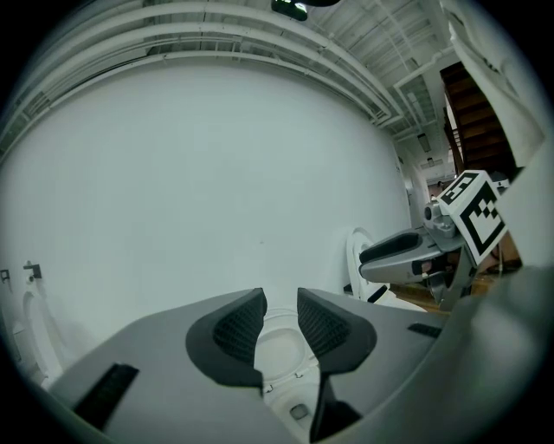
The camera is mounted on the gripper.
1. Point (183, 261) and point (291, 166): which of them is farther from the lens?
Point (291, 166).
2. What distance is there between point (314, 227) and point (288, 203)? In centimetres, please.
23.4 centimetres.
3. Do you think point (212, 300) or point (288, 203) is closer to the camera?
Point (212, 300).
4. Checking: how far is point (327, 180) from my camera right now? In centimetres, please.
91.7 centimetres.
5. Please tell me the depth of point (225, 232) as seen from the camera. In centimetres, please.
59.9 centimetres.
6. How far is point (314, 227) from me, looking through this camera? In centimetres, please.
82.4 centimetres.
